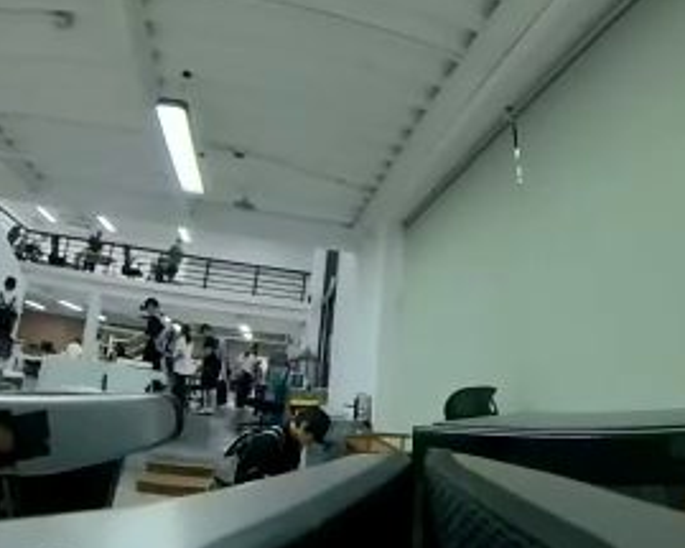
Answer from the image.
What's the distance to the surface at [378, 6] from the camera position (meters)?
That's 1.78 metres.
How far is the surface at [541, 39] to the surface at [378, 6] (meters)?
Best guess: 0.87 metres.
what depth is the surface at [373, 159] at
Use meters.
3.18 metres from the camera.
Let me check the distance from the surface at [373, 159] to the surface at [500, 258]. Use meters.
1.66 metres or so.
